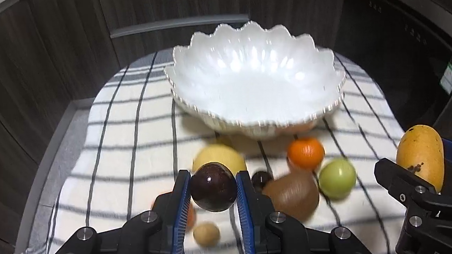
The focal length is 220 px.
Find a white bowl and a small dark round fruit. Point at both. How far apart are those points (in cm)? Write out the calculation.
White bowl: pixel (257, 82), depth ≈ 38.5 cm
Small dark round fruit: pixel (212, 183), depth ≈ 10.9 cm
Offset across the image ≈ 13.1 cm
Depth offset = 38.5 - 10.9 = 27.6 cm
Straight-line distance = √(offset across the image² + depth offset²) = √(13.1² + 27.6²) = 30.6 cm
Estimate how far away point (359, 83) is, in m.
0.38
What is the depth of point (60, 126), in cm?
96.4
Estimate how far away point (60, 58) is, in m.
0.86
